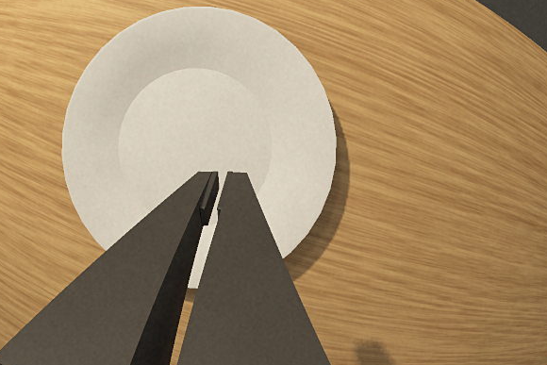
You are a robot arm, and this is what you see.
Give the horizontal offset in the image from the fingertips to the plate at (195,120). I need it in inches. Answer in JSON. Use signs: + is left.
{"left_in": 1.9}
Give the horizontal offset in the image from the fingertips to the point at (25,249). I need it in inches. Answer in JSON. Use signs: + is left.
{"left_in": 9.7}
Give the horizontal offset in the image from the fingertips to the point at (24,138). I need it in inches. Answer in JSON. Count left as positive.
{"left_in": 9.3}
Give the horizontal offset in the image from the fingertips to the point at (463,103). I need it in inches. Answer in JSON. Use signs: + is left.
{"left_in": -8.4}
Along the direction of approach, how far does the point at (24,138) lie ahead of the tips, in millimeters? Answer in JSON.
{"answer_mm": 122}
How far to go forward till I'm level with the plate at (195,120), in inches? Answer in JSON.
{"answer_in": 5.4}
